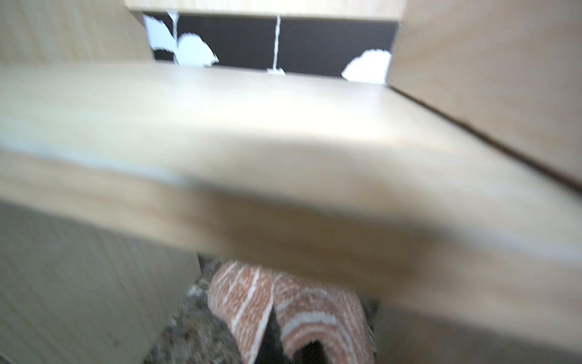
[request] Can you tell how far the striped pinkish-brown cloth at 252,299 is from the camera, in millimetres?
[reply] About 100 millimetres.
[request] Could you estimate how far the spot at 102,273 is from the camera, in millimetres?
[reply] About 150 millimetres.
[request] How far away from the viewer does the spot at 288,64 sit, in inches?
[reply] About 13.2 inches.
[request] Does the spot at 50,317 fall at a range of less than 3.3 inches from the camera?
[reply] No.
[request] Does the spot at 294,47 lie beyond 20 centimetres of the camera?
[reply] Yes.
